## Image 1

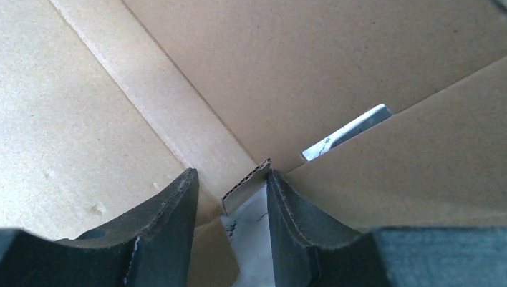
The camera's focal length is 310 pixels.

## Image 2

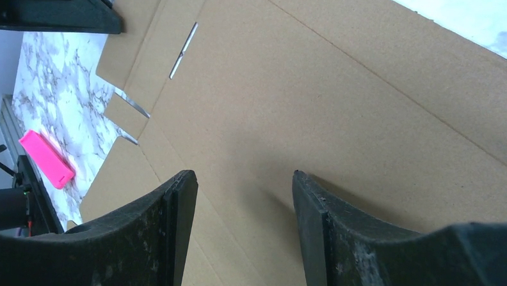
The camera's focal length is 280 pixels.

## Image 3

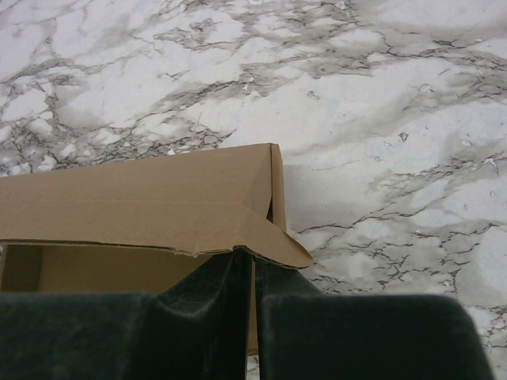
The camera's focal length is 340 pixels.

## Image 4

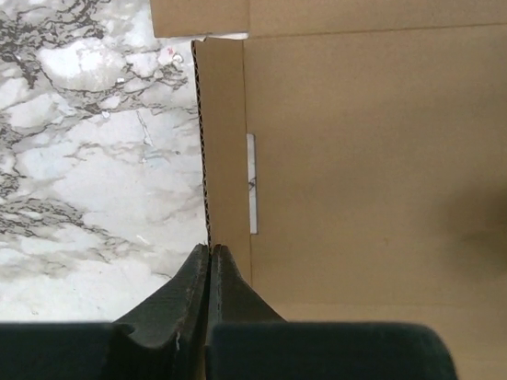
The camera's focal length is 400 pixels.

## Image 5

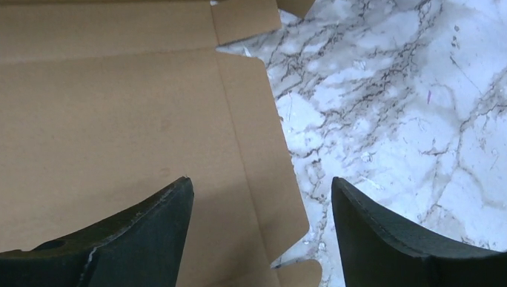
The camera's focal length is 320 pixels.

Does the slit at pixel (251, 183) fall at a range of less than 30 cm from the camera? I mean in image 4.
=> yes
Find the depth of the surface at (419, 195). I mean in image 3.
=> 22.4 cm
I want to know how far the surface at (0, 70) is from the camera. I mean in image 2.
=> 54.8 cm
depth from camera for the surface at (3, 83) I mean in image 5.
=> 16.1 cm
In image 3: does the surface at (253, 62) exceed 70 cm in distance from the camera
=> no
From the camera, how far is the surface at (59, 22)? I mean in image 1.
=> 15.7 cm
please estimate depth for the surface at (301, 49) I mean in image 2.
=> 15.5 cm
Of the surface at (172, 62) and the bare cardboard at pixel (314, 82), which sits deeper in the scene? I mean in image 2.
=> the surface at (172, 62)
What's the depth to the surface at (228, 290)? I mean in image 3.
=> 8.5 cm
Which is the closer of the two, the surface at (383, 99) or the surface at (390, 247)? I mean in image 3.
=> the surface at (390, 247)
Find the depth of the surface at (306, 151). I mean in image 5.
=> 20.0 cm
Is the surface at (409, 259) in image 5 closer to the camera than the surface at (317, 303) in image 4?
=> yes
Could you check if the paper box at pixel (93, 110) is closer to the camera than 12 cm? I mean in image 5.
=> no
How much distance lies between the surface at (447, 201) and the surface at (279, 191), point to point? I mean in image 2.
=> 8.1 cm
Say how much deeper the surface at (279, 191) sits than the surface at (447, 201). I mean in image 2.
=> 4.9 cm
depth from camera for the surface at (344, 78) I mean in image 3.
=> 27.9 cm
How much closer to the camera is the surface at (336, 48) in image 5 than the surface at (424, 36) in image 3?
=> 4.9 cm
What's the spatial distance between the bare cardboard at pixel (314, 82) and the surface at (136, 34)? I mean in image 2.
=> 19.3 cm
